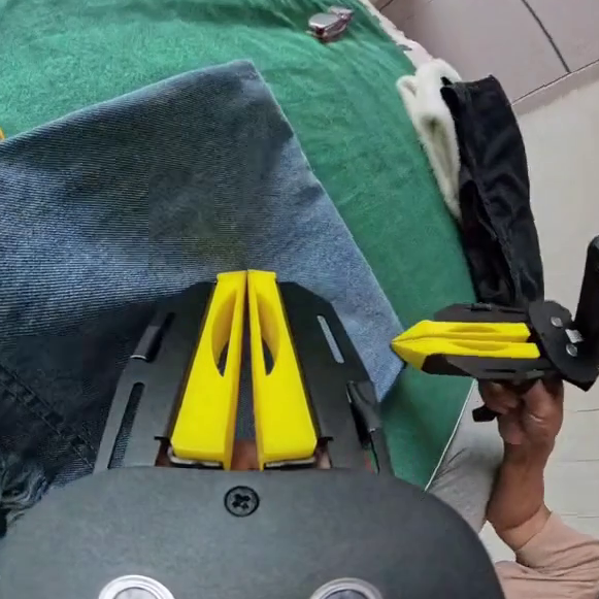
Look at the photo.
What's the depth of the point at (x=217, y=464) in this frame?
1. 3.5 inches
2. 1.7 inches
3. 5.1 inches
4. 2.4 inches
4
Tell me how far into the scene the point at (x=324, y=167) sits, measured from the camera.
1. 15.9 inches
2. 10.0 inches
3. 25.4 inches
2
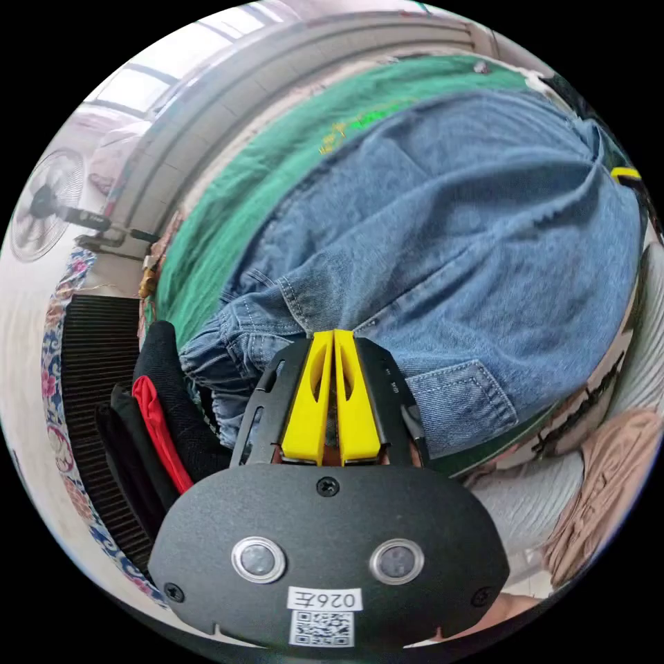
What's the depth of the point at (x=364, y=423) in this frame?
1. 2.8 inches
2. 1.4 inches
1
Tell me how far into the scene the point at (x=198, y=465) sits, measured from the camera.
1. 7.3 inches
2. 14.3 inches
1
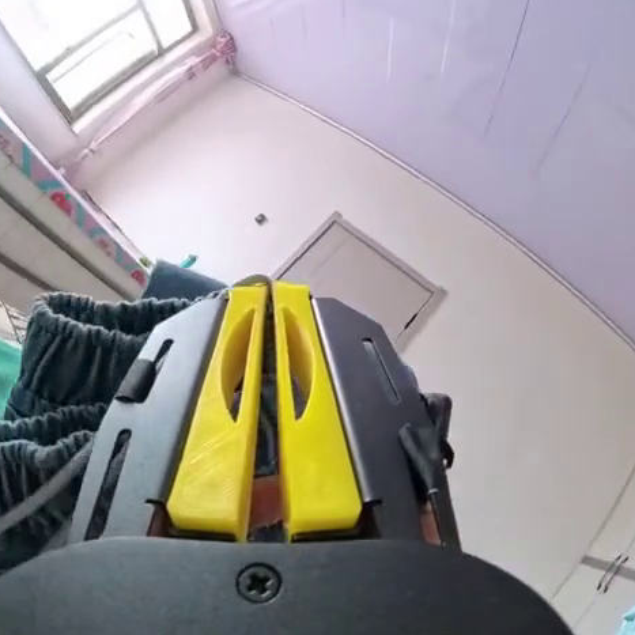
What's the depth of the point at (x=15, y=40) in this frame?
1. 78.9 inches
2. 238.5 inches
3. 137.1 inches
1
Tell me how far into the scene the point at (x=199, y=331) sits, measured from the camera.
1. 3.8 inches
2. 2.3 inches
1
